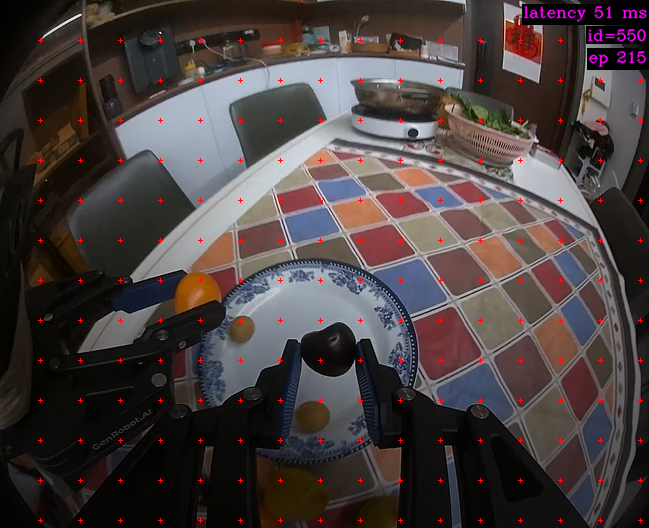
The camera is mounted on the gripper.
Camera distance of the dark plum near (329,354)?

~11.3 centimeters

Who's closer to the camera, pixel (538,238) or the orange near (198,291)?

the orange near (198,291)

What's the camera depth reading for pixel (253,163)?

~68.4 centimeters

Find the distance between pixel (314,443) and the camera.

~17.6 centimeters

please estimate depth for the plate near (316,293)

~27.7 centimeters

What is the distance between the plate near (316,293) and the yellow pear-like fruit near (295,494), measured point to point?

~20.3 centimeters

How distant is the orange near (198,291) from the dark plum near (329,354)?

~9.1 centimeters

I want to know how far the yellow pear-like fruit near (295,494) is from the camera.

~12.4 centimeters

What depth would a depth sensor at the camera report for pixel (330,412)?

~19.8 centimeters

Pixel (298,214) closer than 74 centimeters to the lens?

yes

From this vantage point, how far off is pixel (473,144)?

~44.6 centimeters

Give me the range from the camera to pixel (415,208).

~37.0 centimeters

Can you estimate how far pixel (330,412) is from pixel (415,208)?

~31.7 centimeters

